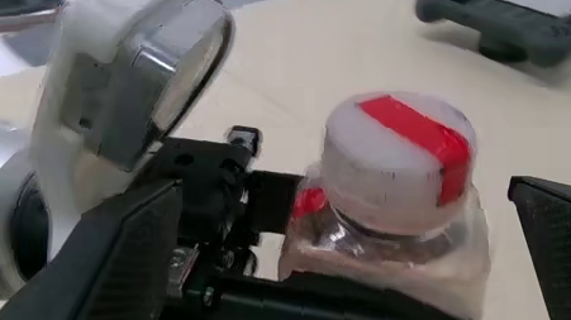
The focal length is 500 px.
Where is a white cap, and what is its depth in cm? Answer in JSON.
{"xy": [403, 178], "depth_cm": 10.7}
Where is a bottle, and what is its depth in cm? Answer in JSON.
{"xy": [386, 211], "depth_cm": 11.4}
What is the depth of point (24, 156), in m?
0.176
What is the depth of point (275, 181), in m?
0.181
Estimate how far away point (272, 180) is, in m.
0.181
